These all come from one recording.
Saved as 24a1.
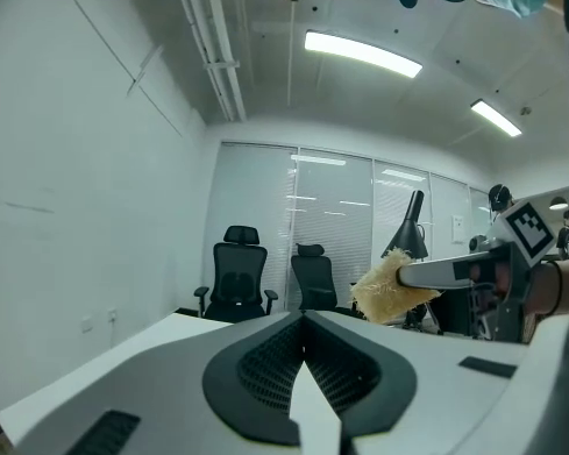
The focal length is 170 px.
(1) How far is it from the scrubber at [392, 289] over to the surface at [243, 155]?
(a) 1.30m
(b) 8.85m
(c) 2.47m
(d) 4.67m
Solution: c
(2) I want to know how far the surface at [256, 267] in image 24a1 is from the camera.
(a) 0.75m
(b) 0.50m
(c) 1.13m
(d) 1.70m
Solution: d
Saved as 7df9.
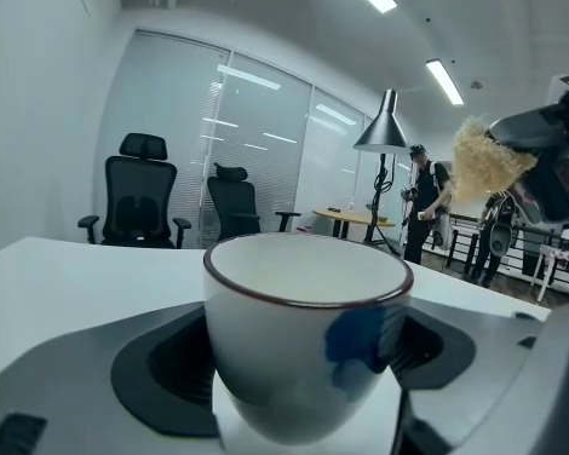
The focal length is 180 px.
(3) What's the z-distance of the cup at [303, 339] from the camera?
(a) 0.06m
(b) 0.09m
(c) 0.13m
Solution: a
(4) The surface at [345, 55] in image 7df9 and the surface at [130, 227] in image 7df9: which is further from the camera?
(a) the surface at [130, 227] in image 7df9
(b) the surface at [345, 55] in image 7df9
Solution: b
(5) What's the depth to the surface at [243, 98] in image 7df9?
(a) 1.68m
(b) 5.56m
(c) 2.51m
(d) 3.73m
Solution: a
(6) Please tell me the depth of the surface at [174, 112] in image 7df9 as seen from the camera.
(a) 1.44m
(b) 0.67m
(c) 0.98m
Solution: a
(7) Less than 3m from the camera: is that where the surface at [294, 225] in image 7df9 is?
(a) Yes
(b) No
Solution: a
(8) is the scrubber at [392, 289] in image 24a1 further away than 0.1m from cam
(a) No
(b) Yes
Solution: b
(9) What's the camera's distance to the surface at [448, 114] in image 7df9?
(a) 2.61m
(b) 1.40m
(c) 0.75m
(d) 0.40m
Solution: a
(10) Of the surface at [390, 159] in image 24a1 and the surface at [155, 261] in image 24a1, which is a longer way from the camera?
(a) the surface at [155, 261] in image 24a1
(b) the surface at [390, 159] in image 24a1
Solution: b
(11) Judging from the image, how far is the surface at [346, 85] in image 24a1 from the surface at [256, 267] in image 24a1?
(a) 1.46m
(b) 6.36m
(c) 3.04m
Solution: c
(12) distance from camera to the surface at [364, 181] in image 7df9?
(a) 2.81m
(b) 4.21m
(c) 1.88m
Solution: a
